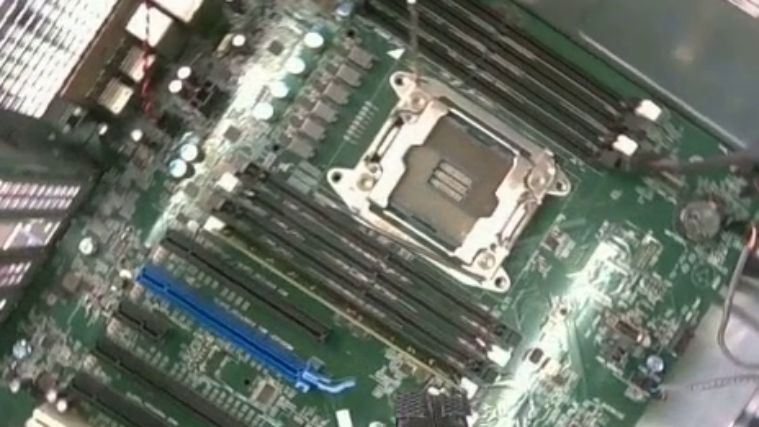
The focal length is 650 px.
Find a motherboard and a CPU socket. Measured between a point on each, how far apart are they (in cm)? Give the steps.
Motherboard: at (372, 193), depth ≈ 30.9 cm
CPU socket: at (449, 179), depth ≈ 31.4 cm
Offset across the image ≈ 3.8 cm
Depth offset = 31.4 - 30.9 = 0.5 cm
Distance = √(offset across the image² + depth offset²) = √(3.8² + 0.5²) = 3.8 cm
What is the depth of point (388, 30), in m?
0.314
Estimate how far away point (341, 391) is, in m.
0.313
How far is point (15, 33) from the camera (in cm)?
22.4
